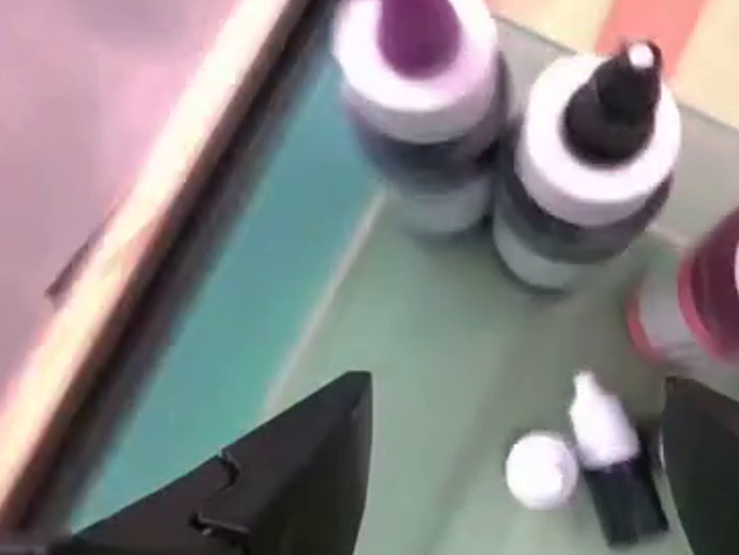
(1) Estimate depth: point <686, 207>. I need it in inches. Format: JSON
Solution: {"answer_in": 7.8}
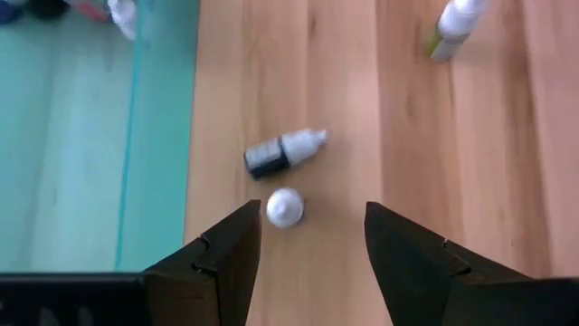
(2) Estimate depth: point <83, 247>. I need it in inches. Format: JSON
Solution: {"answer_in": 7.2}
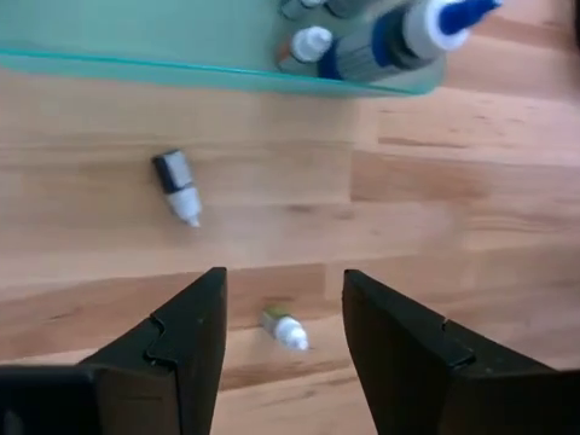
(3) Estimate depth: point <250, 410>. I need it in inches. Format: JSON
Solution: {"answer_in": 11.1}
